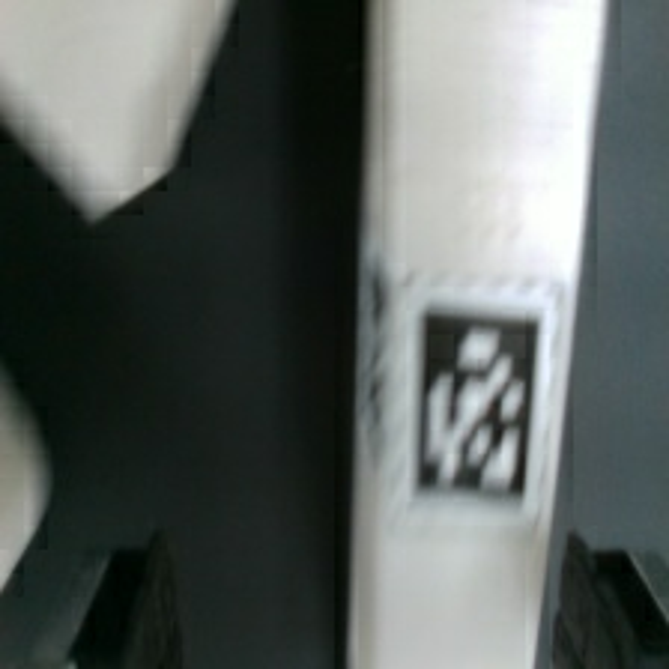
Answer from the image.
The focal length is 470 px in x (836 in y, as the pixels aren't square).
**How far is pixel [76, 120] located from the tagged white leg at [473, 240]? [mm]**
62 millimetres

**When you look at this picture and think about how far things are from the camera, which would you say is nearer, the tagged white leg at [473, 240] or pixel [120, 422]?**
the tagged white leg at [473, 240]

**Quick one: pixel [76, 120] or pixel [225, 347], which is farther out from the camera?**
pixel [225, 347]

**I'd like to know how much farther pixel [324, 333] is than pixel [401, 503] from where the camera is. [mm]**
24 millimetres

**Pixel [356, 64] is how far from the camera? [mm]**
100 millimetres

